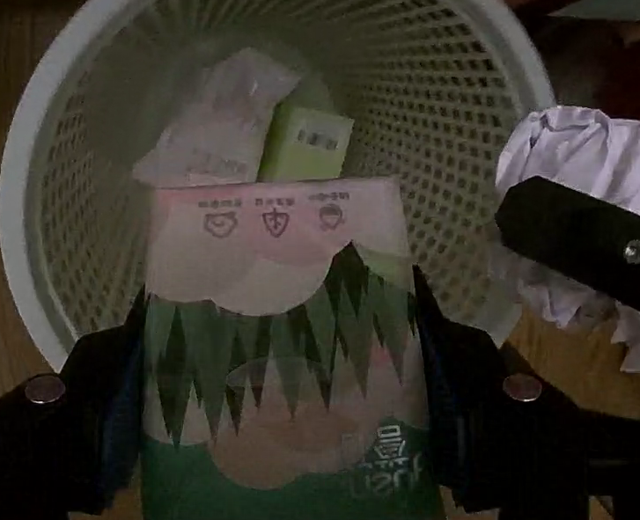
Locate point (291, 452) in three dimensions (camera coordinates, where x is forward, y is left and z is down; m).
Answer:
(0.089, 0.004, 0.033)

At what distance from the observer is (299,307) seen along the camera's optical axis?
0.098 metres

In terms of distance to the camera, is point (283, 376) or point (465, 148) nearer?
point (283, 376)

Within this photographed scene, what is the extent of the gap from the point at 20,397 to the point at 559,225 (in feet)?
0.319

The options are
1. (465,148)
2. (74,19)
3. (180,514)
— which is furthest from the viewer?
(465,148)

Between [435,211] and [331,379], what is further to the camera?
[435,211]

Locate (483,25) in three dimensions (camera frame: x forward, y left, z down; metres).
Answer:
(0.217, -0.075, -0.101)

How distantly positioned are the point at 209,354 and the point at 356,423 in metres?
0.028

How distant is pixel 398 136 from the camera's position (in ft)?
1.136

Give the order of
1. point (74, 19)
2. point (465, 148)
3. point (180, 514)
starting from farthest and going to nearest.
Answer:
point (465, 148), point (74, 19), point (180, 514)

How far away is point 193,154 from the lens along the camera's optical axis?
316 mm

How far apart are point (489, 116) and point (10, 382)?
433 millimetres

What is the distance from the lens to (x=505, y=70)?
231mm

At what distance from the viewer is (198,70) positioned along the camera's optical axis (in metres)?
0.301

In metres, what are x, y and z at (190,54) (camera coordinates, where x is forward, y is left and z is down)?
(0.298, 0.077, -0.121)

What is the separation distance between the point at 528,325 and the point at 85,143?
1.511 ft

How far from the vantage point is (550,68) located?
41.2 centimetres

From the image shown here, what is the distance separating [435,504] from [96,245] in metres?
0.221

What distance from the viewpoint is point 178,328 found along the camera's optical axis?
96 millimetres

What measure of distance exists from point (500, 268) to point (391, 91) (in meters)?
0.230

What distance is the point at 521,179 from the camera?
0.106 m

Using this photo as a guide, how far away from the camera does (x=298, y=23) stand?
31.5 centimetres

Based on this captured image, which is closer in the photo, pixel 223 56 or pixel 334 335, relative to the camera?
pixel 334 335
